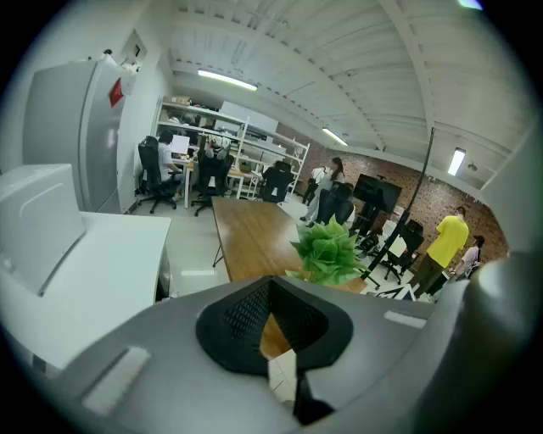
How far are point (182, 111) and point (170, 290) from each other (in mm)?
3331

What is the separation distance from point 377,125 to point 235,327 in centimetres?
407.1

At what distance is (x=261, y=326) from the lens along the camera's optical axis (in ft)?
0.281

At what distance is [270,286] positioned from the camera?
0.098 metres

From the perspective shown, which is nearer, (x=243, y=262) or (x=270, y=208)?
(x=243, y=262)

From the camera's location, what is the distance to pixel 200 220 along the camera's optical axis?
1.787 meters

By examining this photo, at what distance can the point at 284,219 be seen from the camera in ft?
3.039

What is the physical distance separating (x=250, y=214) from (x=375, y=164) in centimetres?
456.8

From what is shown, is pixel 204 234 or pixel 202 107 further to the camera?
pixel 202 107

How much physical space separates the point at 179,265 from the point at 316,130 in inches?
205.51

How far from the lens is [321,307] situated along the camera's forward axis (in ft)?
0.197

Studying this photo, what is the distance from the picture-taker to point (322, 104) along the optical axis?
2.435m

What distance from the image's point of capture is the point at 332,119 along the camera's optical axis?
2994 millimetres

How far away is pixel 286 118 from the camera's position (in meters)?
3.381

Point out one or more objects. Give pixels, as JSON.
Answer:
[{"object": "plant", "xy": [327, 250]}]

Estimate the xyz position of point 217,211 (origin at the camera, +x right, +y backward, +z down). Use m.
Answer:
(-0.317, -0.727, -0.025)

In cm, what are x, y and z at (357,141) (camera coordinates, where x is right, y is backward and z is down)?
(293.6, -351.3, -254.3)
